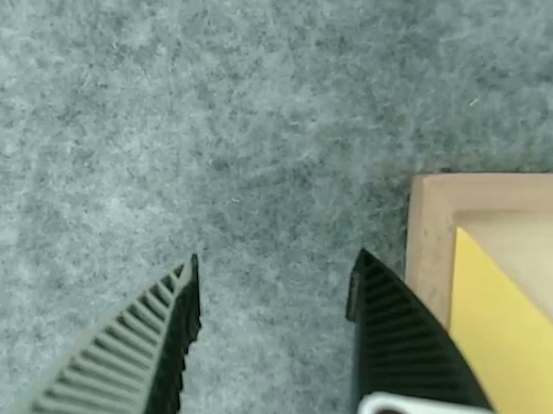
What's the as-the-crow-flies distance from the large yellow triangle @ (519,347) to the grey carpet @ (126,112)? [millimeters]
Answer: 126 mm
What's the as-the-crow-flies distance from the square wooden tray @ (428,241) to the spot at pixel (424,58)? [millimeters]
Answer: 50 mm
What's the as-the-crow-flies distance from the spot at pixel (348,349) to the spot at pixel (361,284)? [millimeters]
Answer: 40 mm
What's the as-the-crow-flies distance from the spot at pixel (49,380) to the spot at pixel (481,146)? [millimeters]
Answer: 122 mm
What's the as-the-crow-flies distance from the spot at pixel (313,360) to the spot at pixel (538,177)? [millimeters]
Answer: 80 mm
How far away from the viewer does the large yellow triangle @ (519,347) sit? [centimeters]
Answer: 13.7 cm
